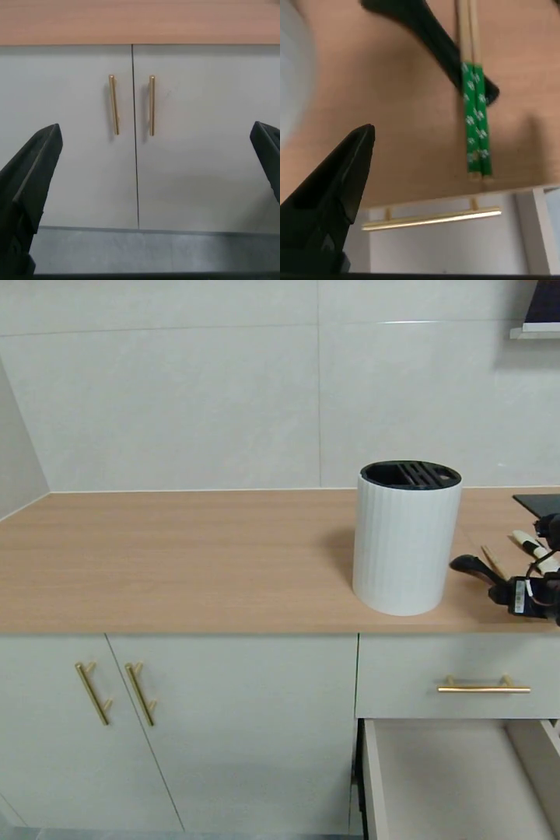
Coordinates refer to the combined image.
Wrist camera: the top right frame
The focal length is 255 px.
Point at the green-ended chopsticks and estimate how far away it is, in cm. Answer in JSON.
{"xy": [474, 117], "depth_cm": 15.0}
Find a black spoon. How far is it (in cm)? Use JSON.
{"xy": [426, 36], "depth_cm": 17.1}
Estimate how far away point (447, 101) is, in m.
0.163
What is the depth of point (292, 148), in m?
0.154
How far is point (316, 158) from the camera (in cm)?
15.1
